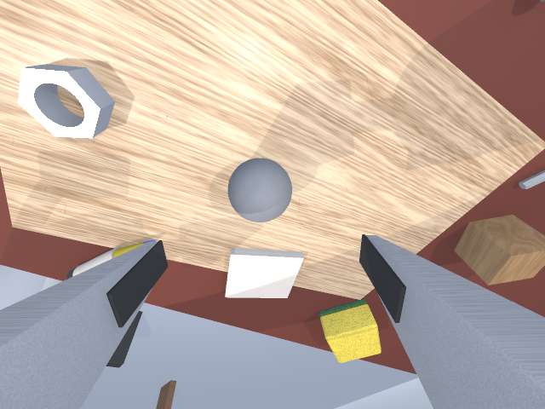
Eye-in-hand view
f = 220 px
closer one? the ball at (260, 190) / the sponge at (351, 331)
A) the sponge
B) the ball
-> B
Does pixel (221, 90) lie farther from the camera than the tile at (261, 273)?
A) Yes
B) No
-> B
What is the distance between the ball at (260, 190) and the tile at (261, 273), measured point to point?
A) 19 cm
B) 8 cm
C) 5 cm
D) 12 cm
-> D
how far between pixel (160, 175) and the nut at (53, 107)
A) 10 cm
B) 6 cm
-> B
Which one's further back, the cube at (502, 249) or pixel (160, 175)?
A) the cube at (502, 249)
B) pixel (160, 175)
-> A
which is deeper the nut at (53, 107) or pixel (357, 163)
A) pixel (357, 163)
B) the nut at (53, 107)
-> A
